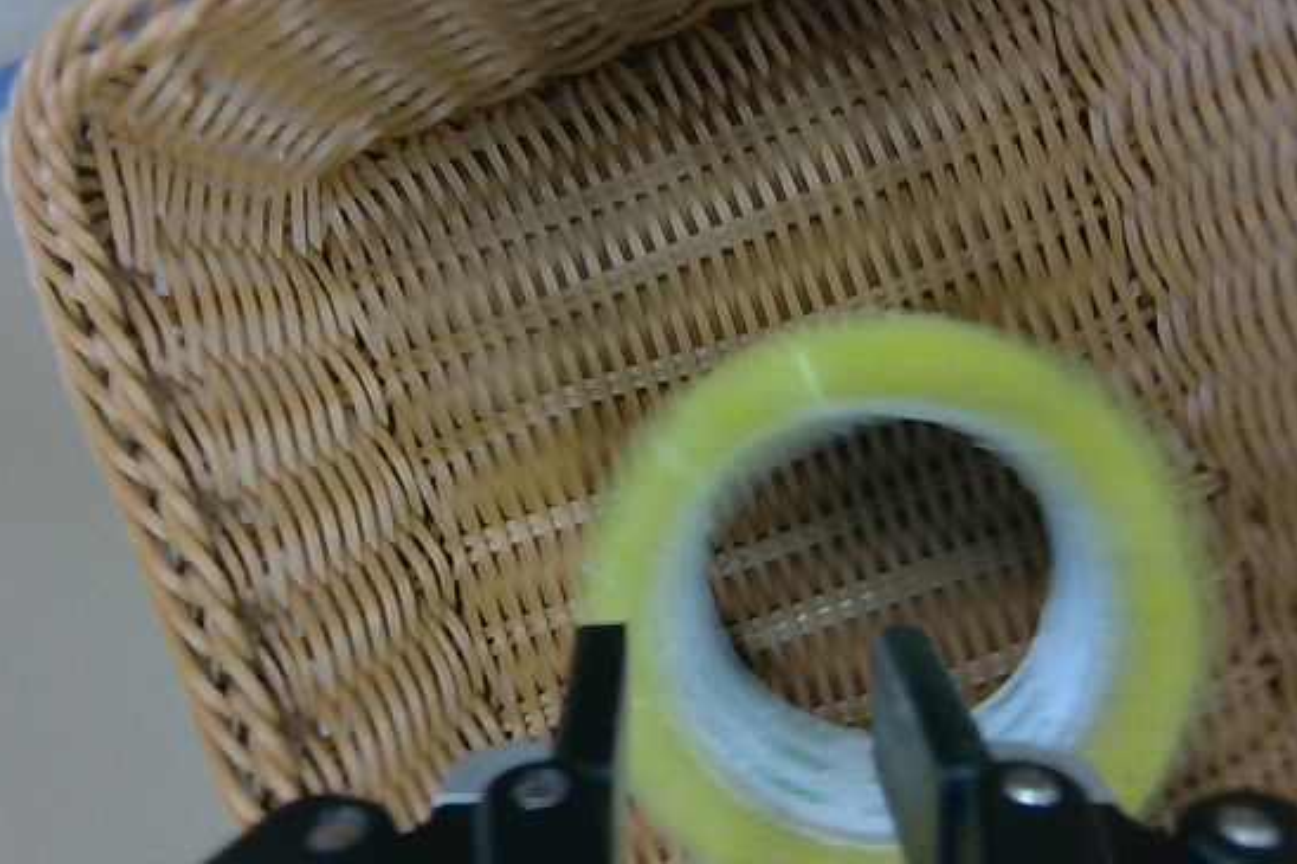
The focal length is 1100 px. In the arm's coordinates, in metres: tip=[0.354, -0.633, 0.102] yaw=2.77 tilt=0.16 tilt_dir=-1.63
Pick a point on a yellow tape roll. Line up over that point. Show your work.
Yellow tape roll: pixel (739, 775)
Spot straight below the gripper: (742, 560)
Gap right in the image ≈ -0.001 m
Gap up in the image ≈ -0.030 m
Image right, in the arm's axes = (cos(yaw), sin(yaw)) = (cos(2.77), sin(2.77)) = (-0.932, 0.363)
Image up, in the arm's axes = (-sin(yaw), cos(yaw)) = (-0.363, -0.932)
Move = gap right × image right + gap up × image up = -0.001 × (-0.932, 0.363) + (-0.030) × (-0.363, -0.932) = (0.012, 0.028) m
New position = tip + move = (0.354, -0.633) + (0.012, 0.028) = (0.366, -0.605) m
Length of the move = √(0.012² + 0.028²) = 0.030 m
Lined up before the move (within 0.02 m)? 0.030 ≥ 0.02, so no
